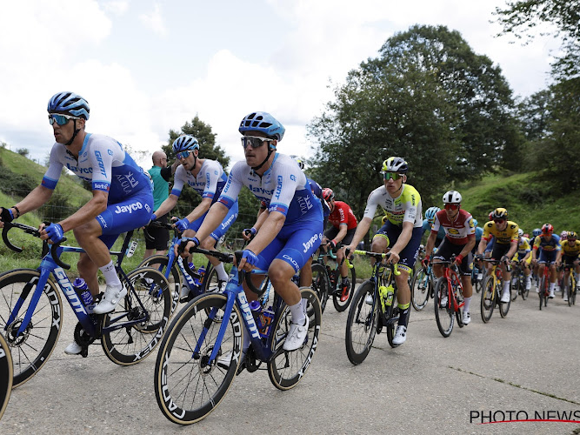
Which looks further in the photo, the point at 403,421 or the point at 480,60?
the point at 480,60

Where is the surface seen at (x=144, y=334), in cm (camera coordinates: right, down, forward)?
(-136, 109, 448)

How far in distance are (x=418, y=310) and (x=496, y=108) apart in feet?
110

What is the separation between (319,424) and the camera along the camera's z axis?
339 cm

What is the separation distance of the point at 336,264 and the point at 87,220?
5609 mm

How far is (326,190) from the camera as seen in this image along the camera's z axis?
7958 mm

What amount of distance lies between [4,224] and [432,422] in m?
3.42

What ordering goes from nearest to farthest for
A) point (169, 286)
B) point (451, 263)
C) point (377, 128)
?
point (169, 286) < point (451, 263) < point (377, 128)

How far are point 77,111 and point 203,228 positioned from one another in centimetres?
129

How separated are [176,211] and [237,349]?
18.5 metres

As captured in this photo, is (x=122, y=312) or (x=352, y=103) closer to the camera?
(x=122, y=312)

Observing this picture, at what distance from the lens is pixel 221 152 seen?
3540 centimetres

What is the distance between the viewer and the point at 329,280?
780 centimetres

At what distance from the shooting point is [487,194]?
123 ft

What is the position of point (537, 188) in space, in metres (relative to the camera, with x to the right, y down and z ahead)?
(18.08, -2.13, 35.71)

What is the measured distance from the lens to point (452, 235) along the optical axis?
8.04 metres

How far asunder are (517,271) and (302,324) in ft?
34.5

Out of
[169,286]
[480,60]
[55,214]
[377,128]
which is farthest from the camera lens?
[480,60]

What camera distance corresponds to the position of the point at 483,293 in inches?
335

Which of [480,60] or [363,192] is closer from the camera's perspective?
[363,192]

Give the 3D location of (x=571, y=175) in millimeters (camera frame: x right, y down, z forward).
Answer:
(19713, -2953, 34319)

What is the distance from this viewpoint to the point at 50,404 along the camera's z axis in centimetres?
322

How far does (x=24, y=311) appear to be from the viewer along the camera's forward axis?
336 centimetres
